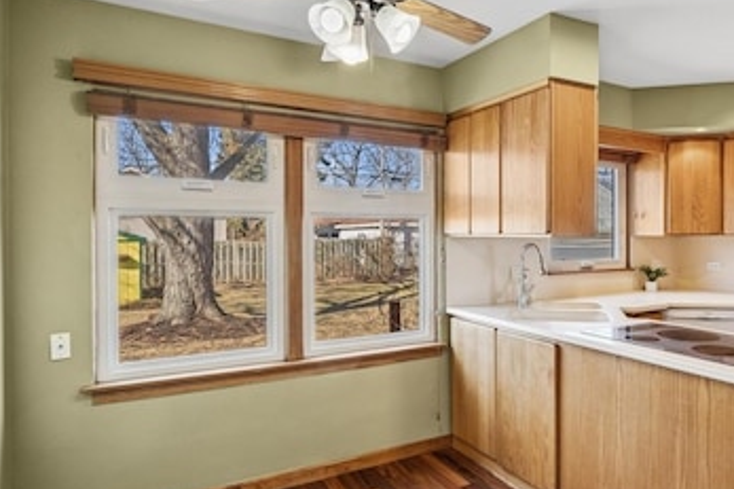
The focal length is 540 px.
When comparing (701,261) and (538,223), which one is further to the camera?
(701,261)

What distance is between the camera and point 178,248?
3.05m

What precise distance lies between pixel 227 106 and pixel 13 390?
1596 mm

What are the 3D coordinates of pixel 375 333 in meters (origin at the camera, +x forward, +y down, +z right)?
(3.46, 0.56, 0.09)

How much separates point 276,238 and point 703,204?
3.16m

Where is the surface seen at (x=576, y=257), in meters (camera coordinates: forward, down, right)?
(3.95, 0.10, 1.64)

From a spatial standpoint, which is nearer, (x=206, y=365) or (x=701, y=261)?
(x=206, y=365)

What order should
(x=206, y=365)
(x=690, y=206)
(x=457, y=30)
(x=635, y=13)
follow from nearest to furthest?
1. (x=457, y=30)
2. (x=635, y=13)
3. (x=206, y=365)
4. (x=690, y=206)

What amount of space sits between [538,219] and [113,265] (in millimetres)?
2107

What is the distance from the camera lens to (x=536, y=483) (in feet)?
8.59

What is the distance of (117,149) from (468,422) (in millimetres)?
2428

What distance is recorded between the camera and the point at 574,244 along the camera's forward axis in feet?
13.0

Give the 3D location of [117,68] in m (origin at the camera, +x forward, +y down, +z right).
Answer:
(2.77, -0.82, -1.11)

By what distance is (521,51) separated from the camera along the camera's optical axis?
109 inches

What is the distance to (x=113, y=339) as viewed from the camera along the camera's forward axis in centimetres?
290

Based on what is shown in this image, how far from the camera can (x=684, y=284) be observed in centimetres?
427

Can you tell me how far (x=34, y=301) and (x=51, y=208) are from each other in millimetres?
420

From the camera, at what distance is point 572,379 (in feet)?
7.86

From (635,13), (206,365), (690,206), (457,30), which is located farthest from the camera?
(690,206)

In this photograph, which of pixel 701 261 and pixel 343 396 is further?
pixel 701 261

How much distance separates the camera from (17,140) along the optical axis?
2690 millimetres

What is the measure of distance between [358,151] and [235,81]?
2.54 feet

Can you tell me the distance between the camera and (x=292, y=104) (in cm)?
308
